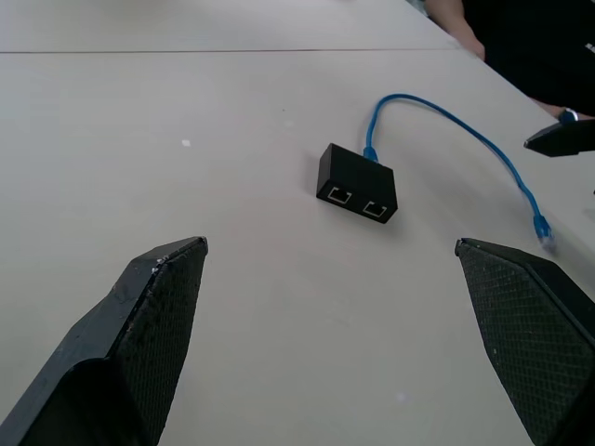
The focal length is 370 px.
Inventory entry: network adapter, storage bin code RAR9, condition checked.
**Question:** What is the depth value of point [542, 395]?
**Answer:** Close to 0.07 m.

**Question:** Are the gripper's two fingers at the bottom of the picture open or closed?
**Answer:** Open

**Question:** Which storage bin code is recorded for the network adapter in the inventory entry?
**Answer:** The recorded storage bin code is RAR9.

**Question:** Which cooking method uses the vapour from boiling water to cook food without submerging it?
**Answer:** Steaming

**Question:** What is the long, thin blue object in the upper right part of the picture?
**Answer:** A blue network cable

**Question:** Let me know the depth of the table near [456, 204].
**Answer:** I'd estimate 0.32 m.

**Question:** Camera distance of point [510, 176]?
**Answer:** It's roughly 0.40 m from the lens.

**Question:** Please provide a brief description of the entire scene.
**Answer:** A small black box with two network ports rests on a pale tabletop, with a short blue cable extending from its back. Two dark, textured gripper fingers are visible at the lower left and lower right. Part of a person in dark clothing appears at the upper right.

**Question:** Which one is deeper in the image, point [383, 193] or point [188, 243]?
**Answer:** Point [383, 193] is the more distant one.

